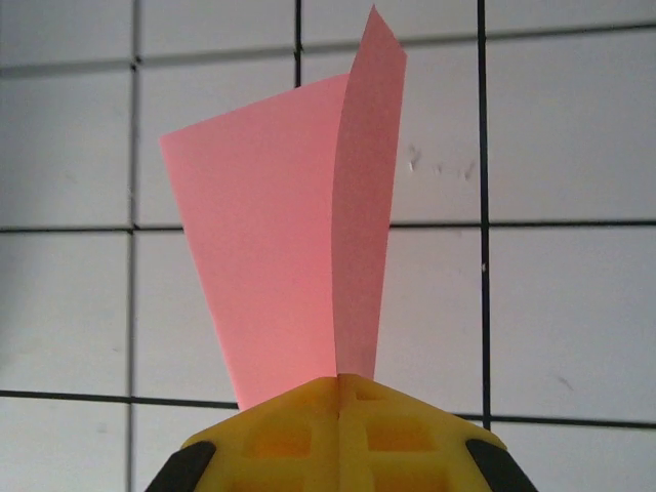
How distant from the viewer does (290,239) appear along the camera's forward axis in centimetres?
12.6

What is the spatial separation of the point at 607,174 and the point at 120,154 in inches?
10.59

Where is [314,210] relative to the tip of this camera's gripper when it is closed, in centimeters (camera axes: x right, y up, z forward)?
(-0.6, 4.7, 3.1)

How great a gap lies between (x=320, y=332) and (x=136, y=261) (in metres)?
0.157

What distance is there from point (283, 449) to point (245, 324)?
6.1 centimetres

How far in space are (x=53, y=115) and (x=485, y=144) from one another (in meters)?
0.256

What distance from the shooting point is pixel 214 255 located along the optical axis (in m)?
0.130

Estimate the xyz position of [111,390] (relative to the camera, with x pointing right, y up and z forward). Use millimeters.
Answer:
(-128, -82, 237)

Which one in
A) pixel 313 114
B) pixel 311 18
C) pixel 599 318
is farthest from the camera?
pixel 311 18

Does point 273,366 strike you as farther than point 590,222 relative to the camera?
No

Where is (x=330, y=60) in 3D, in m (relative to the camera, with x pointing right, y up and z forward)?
(0.002, 0.105, 0.224)

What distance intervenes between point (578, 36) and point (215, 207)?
0.207 m

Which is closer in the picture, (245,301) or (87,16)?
(245,301)

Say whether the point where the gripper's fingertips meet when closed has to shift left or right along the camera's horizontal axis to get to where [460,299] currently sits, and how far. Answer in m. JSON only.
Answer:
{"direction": "right", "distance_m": 0.068}

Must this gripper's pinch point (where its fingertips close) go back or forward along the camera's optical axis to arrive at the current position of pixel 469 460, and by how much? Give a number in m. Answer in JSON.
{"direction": "back", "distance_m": 0.036}

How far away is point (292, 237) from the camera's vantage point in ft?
0.414

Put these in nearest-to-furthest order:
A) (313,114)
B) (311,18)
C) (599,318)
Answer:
(313,114) < (599,318) < (311,18)

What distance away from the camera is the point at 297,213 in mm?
126

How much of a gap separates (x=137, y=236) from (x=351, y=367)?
174 mm

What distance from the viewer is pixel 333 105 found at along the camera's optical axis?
0.121 m

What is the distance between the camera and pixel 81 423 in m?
0.239

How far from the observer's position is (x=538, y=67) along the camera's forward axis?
209 mm

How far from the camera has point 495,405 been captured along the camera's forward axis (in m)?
0.208

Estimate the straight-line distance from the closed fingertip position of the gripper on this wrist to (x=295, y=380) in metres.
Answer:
0.038

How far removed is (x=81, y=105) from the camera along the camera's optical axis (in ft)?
0.803

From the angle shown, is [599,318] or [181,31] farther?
[181,31]

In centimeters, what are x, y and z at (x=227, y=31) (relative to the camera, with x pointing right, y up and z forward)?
(-5.8, 12.7, 23.3)
